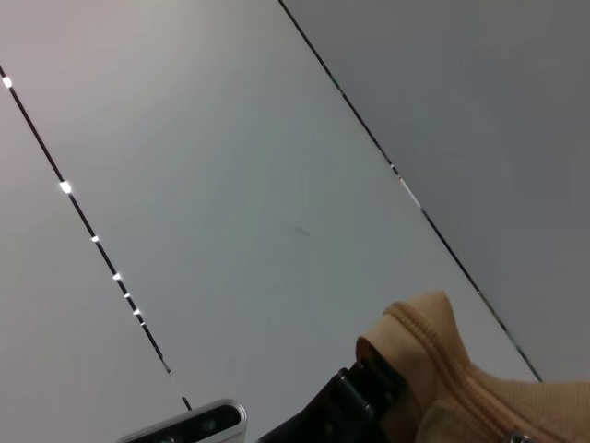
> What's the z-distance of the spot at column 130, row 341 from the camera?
69.8 centimetres.
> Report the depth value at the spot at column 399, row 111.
73.1 centimetres.
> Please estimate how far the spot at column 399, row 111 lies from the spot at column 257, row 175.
20.8 centimetres.
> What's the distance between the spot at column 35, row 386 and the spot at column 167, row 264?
20.8 centimetres.
